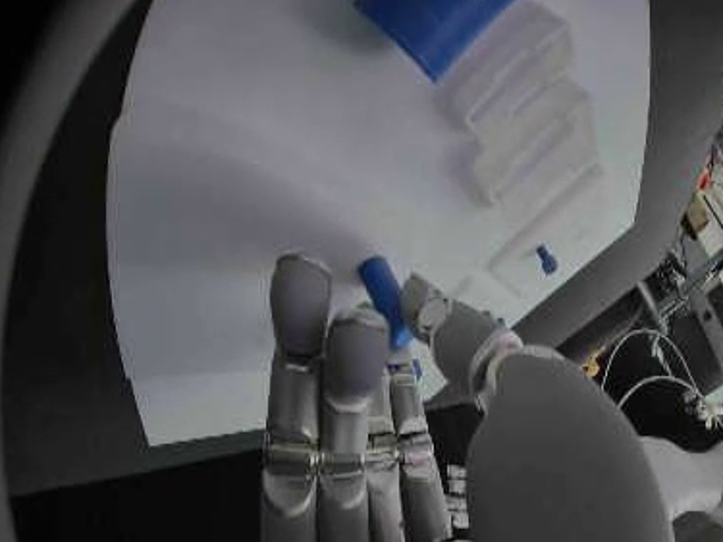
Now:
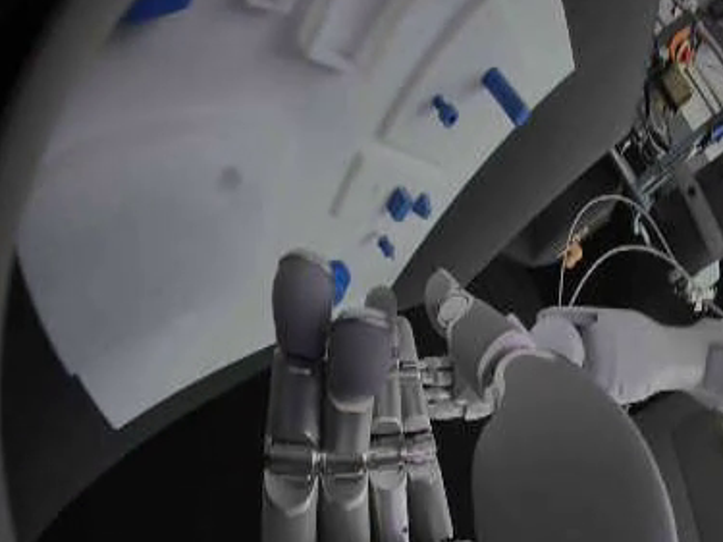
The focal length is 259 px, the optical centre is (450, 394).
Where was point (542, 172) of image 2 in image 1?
[586, 305]
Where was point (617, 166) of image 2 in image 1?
[642, 297]
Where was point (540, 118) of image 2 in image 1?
[598, 263]
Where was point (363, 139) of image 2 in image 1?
[478, 267]
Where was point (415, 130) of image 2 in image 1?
[517, 269]
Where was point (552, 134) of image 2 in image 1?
[602, 275]
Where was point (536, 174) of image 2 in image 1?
[581, 306]
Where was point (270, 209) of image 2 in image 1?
hidden
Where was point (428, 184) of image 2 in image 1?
[506, 311]
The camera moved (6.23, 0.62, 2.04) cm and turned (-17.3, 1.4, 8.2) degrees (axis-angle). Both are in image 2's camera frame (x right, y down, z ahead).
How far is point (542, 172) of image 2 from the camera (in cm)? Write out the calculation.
Match in image 1: (586, 305)
Lens distortion: too large to triangulate
Depth ≈ 37.5 cm
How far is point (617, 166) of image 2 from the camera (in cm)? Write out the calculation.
Match in image 1: (642, 297)
Lens distortion: too large to triangulate
Depth ≈ 81.4 cm
